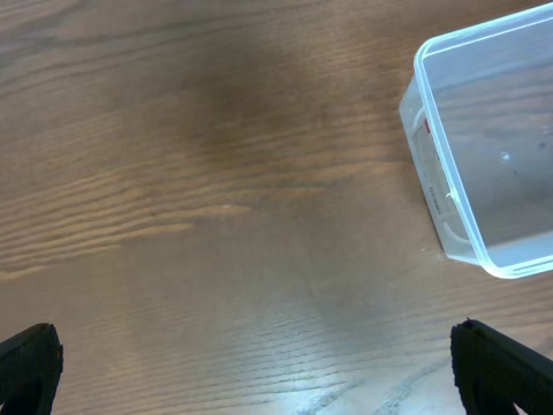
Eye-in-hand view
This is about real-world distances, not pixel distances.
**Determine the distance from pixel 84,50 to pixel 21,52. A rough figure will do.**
8cm

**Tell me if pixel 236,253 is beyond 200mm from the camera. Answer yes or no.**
yes

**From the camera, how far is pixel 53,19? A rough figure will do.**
42cm

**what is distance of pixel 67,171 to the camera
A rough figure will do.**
39cm

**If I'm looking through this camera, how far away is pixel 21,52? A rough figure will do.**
41cm

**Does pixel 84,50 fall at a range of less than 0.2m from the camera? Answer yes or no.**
no

